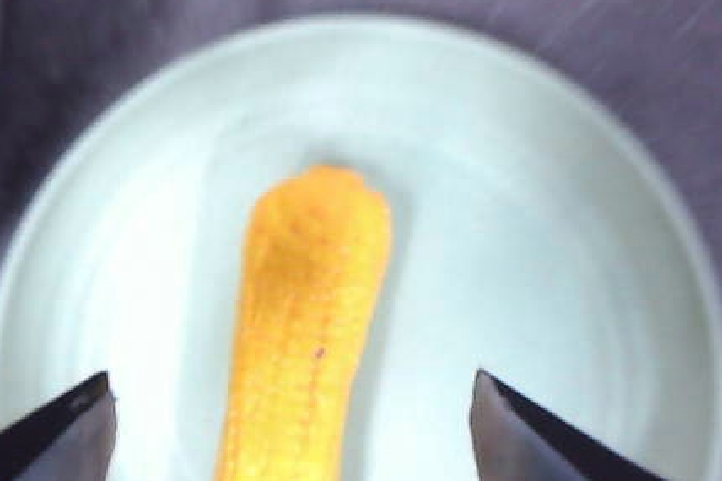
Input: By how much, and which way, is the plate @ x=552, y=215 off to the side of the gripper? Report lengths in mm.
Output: Approximately 77mm right.
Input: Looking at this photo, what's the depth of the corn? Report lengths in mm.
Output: 192mm.
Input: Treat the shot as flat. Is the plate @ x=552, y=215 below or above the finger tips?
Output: In the shot, the plate @ x=552, y=215 is above the finger tips.
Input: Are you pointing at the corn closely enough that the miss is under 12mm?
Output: No
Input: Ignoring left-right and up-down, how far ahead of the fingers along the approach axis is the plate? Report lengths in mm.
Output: The plate is 101mm ahead.
